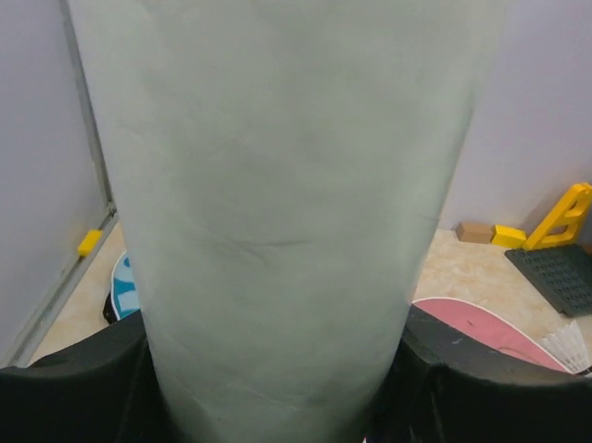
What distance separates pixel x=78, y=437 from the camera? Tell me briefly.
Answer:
Maybe 2.3 in.
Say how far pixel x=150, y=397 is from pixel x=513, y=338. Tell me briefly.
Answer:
About 22.4 in.
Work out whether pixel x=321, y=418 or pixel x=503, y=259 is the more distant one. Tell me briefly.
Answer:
Pixel x=503, y=259 is further away.
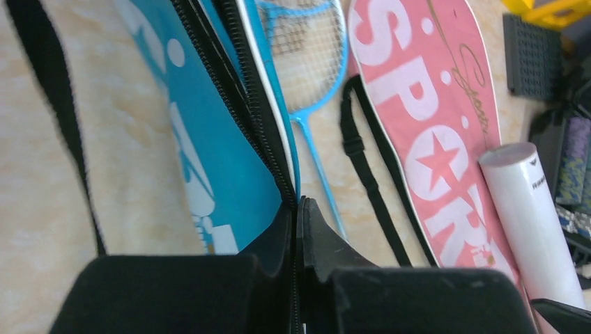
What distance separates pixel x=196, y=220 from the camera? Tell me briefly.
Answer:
Maybe 11.1 in.
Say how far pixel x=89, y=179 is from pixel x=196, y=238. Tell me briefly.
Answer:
About 4.1 in.
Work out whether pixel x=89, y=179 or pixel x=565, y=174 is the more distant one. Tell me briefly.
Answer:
Pixel x=565, y=174 is further away.
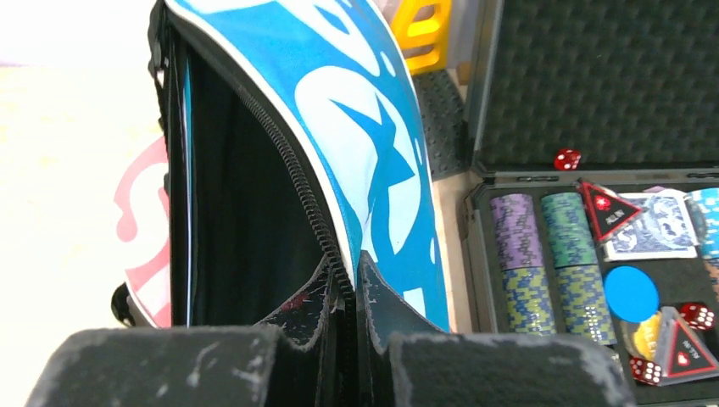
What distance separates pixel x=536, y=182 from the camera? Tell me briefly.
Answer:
Maybe 14.0 in.
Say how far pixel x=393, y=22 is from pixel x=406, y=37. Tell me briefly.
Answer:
About 0.8 in.
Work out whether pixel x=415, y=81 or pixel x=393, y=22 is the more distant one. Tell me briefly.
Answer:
Pixel x=415, y=81 is further away.
